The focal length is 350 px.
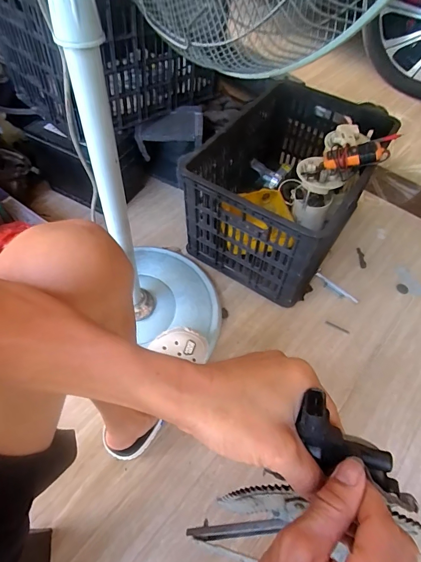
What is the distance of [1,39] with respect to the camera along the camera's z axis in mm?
743

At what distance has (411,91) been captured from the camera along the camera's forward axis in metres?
1.355

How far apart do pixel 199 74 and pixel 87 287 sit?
79.7 centimetres

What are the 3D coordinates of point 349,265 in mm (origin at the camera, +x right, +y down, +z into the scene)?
(370, -40, 917)

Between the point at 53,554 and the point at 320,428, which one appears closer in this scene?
the point at 320,428

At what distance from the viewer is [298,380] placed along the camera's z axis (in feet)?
0.778

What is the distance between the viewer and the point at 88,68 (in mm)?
352

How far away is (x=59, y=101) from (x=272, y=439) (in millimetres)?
795

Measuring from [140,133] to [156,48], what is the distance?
0.189 meters

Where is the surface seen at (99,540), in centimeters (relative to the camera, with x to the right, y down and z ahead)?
(-18.7, 43.5, 57.8)

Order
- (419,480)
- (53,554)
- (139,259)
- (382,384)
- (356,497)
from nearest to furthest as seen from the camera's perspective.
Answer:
(356,497) → (53,554) → (419,480) → (382,384) → (139,259)

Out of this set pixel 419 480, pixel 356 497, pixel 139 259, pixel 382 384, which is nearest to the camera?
pixel 356 497

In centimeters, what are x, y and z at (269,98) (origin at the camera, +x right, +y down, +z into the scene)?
(15.7, -48.5, 91.8)

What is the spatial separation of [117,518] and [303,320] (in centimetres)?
55.0

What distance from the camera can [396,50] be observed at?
131.4 cm

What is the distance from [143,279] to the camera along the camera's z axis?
32.19 inches

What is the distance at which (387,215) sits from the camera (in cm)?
99.9

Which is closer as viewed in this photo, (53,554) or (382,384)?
(53,554)

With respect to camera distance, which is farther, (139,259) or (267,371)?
(139,259)

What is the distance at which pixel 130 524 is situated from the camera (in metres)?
0.587

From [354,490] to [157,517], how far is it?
1.657 ft

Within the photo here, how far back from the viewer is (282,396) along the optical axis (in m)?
0.229

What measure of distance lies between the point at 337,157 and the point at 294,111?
28.3 centimetres
